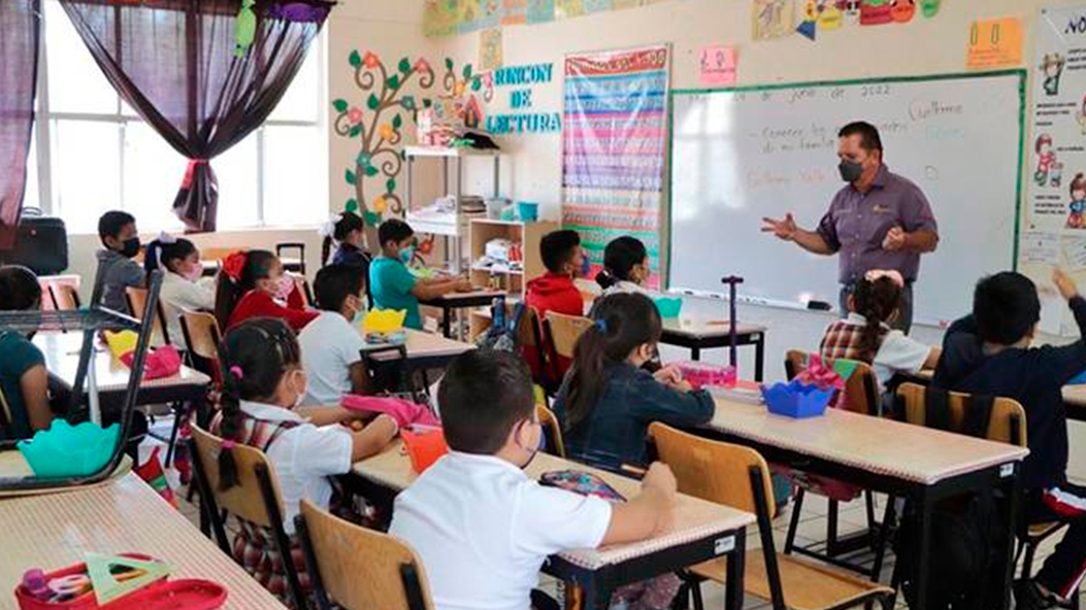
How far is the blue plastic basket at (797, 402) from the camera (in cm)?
331.4
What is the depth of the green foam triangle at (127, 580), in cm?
165.2
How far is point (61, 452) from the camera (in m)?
2.36
